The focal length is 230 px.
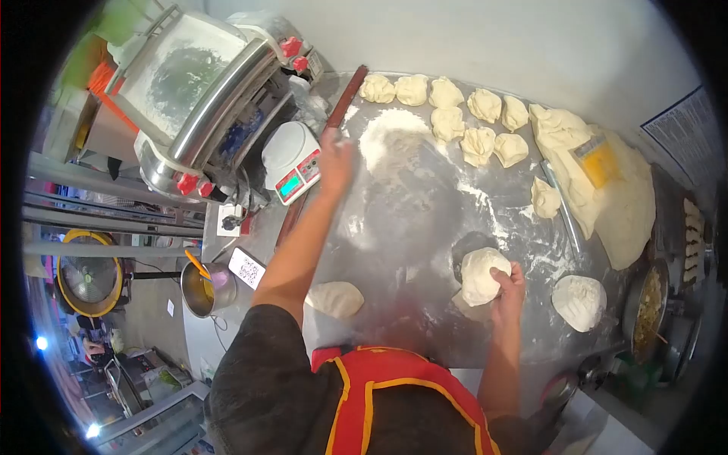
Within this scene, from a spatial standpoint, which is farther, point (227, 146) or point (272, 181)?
point (272, 181)

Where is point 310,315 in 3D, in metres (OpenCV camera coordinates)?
(-0.173, 0.214, 0.544)

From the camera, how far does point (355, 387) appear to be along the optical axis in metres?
0.210

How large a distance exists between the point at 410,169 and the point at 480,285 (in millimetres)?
309

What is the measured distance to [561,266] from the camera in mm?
498

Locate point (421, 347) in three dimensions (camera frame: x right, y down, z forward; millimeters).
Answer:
(104, 287, 513)

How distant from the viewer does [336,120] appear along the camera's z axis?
548 mm

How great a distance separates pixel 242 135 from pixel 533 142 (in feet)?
2.517

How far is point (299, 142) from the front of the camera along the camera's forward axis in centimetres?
52.1

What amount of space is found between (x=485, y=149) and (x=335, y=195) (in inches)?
14.29

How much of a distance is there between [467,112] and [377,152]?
0.909ft

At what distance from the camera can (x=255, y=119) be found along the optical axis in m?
0.449

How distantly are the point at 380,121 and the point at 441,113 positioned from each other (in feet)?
0.517

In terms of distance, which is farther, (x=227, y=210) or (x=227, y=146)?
(x=227, y=210)

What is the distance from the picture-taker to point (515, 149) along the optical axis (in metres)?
0.478

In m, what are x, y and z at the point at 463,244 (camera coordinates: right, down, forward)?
(0.199, 0.032, 0.526)

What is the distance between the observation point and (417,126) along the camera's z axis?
1.767 feet

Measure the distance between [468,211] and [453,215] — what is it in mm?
39

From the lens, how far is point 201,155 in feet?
1.017

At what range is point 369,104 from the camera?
56.6 cm
